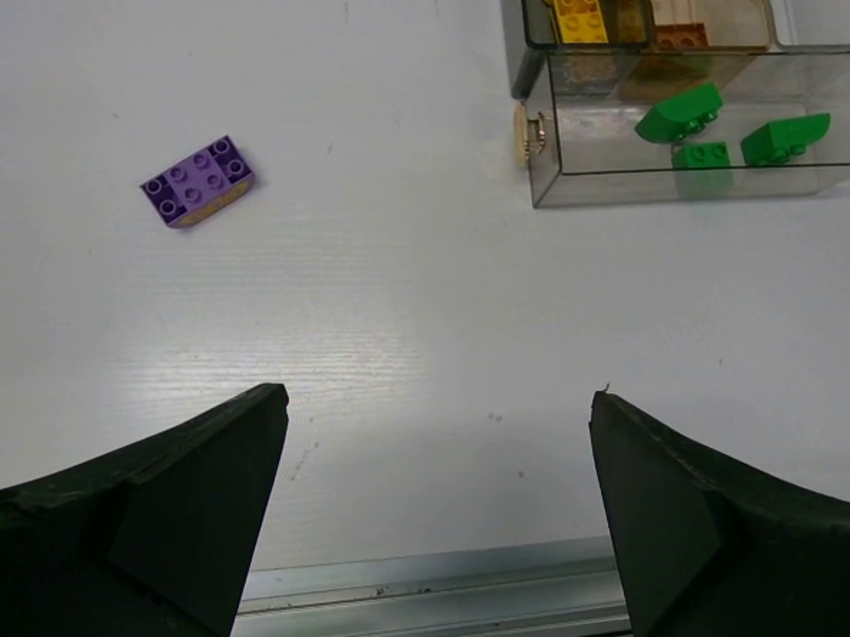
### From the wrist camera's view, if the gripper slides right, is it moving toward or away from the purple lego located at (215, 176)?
Away from.

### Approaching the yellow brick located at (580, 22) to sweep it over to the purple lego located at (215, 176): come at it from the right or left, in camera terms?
Right.

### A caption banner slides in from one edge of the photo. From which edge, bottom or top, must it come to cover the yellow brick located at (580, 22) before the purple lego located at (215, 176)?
Top.

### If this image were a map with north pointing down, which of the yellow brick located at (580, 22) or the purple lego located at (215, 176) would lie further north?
The purple lego.

